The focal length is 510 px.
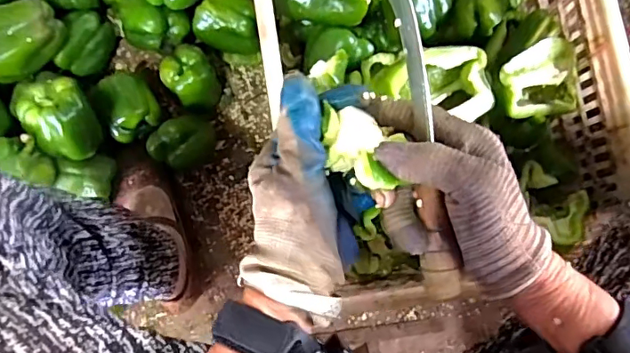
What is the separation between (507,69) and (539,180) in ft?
0.45

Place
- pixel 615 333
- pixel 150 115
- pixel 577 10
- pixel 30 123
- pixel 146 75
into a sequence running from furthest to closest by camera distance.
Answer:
pixel 146 75
pixel 150 115
pixel 30 123
pixel 577 10
pixel 615 333

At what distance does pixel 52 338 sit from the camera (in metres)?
0.30

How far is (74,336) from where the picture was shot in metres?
0.30

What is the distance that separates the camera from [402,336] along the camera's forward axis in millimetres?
680

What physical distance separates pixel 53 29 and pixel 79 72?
0.07 meters

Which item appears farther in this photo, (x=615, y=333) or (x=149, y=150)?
(x=149, y=150)

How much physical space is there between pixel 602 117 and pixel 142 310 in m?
0.62

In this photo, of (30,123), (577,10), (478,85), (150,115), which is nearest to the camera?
(478,85)

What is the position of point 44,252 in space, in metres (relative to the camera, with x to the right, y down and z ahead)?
(-0.197, 0.055, 0.381)

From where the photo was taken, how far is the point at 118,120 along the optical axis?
0.67 meters

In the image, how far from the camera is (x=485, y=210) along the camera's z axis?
0.28 meters

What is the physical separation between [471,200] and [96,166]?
21.16 inches

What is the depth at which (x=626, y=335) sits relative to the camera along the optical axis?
0.28 m

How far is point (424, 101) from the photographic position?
31.1 cm

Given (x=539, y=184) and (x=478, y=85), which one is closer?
(x=478, y=85)

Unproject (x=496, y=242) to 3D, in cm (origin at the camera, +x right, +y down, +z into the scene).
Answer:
(10.2, 3.7, 28.2)

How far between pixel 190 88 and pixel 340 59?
217mm

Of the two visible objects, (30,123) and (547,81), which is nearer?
(547,81)

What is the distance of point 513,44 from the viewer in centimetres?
56.1

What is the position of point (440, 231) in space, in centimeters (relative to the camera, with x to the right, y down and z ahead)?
(7.6, 3.4, 30.8)

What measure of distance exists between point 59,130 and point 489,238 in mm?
525

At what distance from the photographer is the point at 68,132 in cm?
61.7
